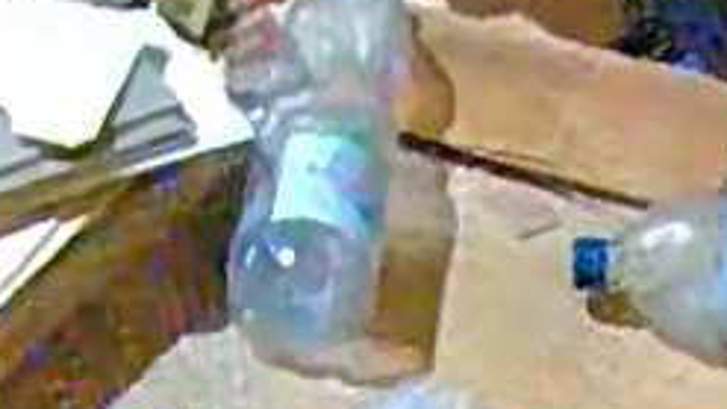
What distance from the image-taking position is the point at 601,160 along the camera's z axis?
4.256 feet

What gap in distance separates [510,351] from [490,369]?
0.81 inches

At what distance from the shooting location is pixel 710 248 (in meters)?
1.06

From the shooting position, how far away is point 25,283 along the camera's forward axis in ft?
3.00

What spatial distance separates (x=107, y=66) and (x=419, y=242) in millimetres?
239

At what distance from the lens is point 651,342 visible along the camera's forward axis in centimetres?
106.9

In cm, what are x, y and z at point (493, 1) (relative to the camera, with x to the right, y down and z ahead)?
(9.1, -14.5, 128.8)

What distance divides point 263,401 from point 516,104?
39.2cm

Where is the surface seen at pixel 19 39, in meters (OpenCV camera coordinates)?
(-0.234, -0.113, 1.195)

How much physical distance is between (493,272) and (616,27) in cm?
27.1

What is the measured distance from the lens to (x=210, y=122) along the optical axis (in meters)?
1.03

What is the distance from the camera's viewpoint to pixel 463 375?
40.59 inches

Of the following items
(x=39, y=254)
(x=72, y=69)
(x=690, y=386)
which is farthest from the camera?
(x=72, y=69)

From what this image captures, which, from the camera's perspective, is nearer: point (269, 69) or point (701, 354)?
point (701, 354)

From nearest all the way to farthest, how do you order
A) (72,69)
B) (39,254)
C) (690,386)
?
(39,254) → (690,386) → (72,69)

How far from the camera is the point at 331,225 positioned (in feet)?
3.40

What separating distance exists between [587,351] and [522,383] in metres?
0.05

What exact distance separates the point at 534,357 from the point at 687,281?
10.2cm

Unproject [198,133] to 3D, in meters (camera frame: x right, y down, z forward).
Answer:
(-0.095, -0.041, 1.022)

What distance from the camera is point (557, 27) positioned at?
1.28 m

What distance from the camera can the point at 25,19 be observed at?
1169 millimetres

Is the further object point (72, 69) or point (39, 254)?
point (72, 69)

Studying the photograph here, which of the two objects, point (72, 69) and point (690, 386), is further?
point (72, 69)
